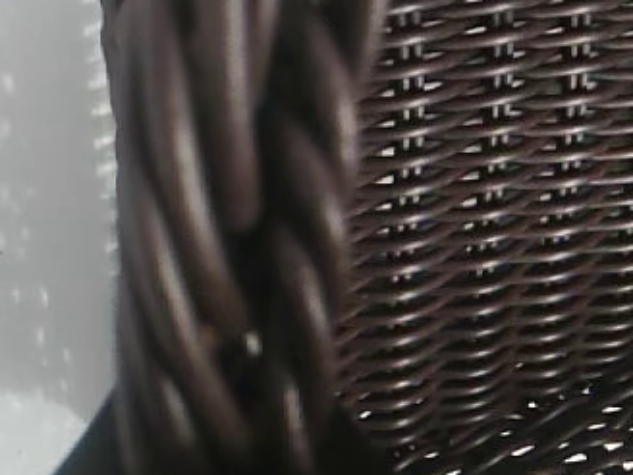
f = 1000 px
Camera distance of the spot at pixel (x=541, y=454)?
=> 0.224 m.
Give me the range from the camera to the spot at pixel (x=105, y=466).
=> 0.091 m.
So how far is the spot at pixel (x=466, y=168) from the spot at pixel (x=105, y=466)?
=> 0.131 m.
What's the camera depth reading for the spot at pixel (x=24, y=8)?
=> 0.197 m.
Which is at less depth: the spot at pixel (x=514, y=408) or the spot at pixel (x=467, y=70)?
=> The spot at pixel (x=467, y=70).
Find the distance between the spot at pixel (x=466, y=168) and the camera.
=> 0.206 m.
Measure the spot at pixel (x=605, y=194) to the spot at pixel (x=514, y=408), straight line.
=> 0.051 m.
